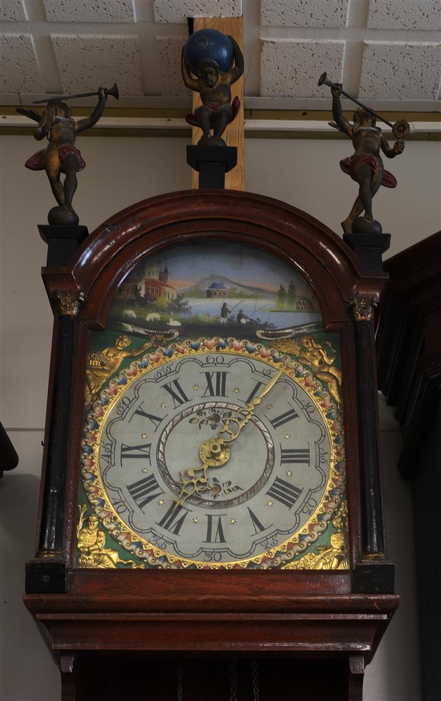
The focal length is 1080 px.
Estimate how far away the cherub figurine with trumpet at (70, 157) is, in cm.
236.5
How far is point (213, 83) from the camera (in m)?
2.41
